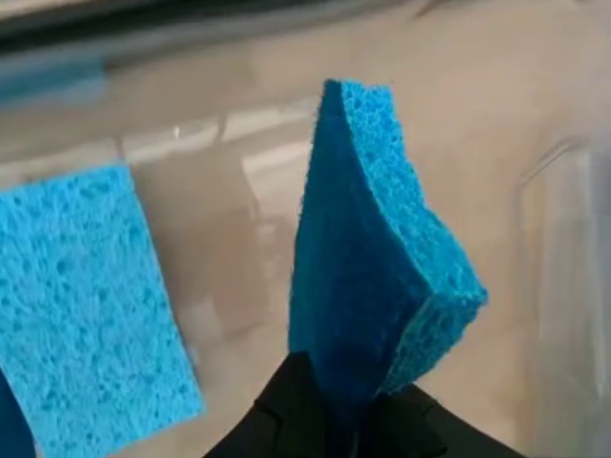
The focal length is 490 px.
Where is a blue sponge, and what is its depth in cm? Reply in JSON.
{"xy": [45, 241], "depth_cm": 15.6}
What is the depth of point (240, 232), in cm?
19.8
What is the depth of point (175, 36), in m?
0.177
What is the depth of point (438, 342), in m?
0.071
